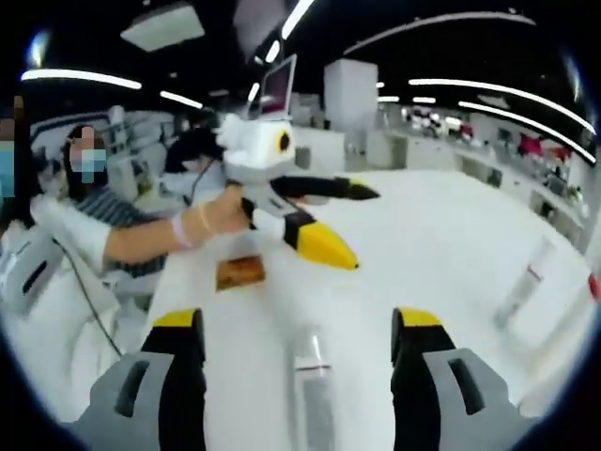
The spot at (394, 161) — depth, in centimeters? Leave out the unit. 324.1
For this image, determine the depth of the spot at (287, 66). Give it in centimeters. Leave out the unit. 55.0
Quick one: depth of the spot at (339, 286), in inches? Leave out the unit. 8.7
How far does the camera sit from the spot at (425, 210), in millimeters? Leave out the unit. 380
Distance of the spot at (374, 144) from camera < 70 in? no
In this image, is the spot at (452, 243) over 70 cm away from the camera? no
